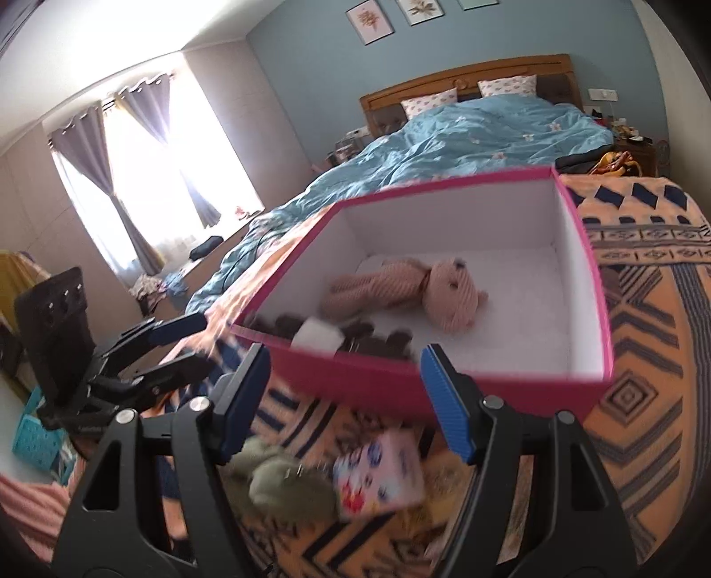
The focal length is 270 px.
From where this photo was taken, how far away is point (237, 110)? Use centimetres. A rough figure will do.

The distance from the camera to point (237, 110) is 214 cm.

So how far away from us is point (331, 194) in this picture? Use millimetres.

Along the camera's viewing axis, point (331, 194) is 1220 mm out.

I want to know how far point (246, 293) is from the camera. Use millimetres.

The camera sees point (246, 293) at a depth of 531 mm.

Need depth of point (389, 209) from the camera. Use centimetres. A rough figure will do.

Point (389, 209) has a depth from the camera of 35 cm.

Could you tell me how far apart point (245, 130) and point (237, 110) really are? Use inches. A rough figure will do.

A straight line from point (245, 130) to point (237, 110) would be 9 in long.

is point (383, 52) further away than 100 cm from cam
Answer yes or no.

Yes

